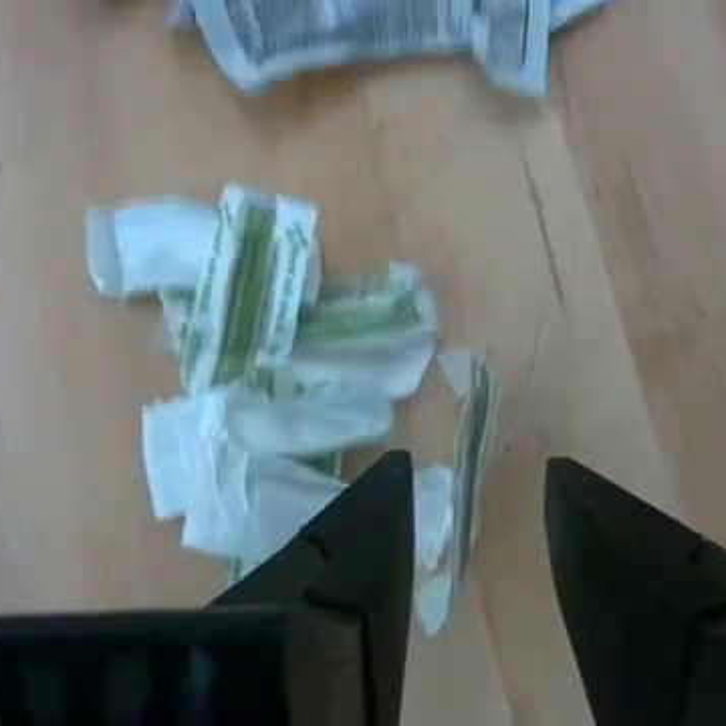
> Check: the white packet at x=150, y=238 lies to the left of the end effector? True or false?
true
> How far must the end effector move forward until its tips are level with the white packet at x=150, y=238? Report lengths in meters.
about 0.047 meters
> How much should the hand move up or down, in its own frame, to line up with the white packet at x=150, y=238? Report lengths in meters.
up by 0.033 meters
